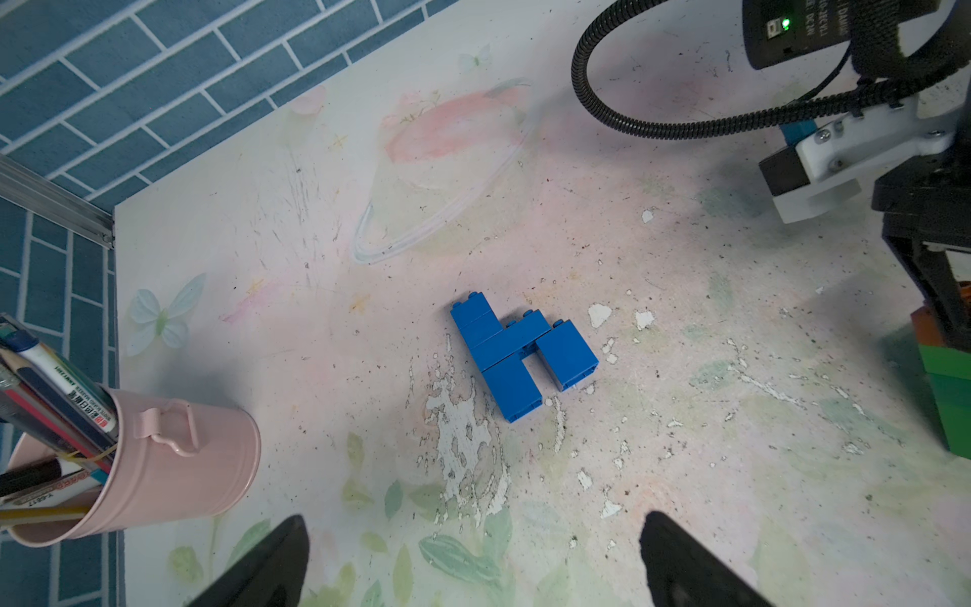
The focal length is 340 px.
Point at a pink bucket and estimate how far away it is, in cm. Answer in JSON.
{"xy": [187, 456], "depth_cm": 24.6}
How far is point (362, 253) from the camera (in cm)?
36.2
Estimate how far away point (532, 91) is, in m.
0.379
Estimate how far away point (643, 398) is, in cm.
26.3
